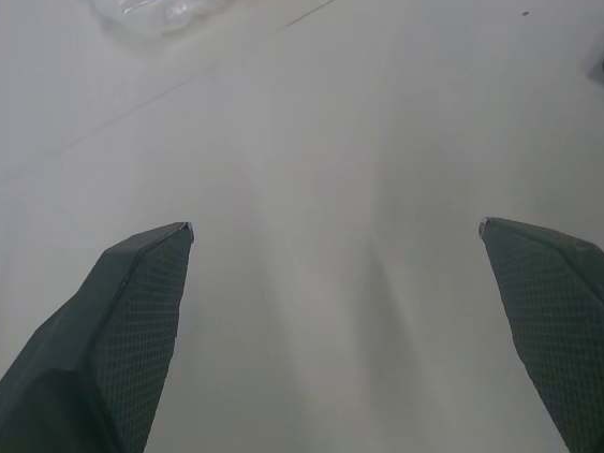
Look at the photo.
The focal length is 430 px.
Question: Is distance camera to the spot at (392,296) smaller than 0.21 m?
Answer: yes

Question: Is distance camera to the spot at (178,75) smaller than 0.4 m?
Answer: yes

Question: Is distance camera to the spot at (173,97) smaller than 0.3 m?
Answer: yes

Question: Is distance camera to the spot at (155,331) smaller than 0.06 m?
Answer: no

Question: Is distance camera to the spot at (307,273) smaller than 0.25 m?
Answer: yes

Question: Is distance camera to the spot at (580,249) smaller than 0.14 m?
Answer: yes

